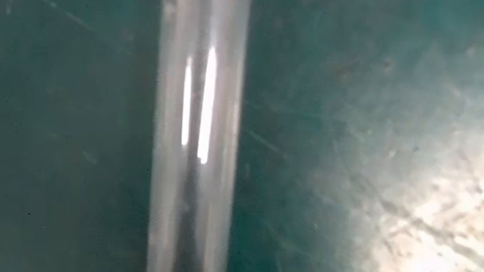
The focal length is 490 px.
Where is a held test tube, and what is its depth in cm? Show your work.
Position in the image: (198, 97)
Endpoints: (156, 98), (241, 103)
Apparent span = √((241 − 156)² + (103 − 98)²) = 85 px
Actual span ≈ 1.5 cm
Depth = focal length × actual span ÷ apparent span = 490 × 1.5 ÷ 85 = 8.6 cm
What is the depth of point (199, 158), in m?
0.083
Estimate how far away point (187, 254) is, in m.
0.085
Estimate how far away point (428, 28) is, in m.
0.082
